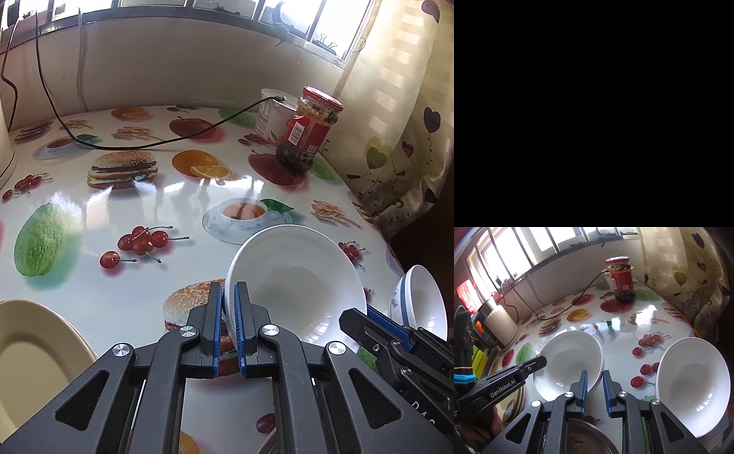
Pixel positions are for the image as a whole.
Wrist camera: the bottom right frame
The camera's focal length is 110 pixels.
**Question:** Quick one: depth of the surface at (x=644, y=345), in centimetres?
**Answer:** 19.0

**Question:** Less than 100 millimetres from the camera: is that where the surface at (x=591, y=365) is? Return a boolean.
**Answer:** False

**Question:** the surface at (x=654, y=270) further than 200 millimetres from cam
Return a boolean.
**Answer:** True

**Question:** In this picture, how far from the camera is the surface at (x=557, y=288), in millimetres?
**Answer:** 456

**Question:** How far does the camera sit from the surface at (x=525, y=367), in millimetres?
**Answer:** 117

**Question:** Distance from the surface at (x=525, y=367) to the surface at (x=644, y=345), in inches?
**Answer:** 7.9

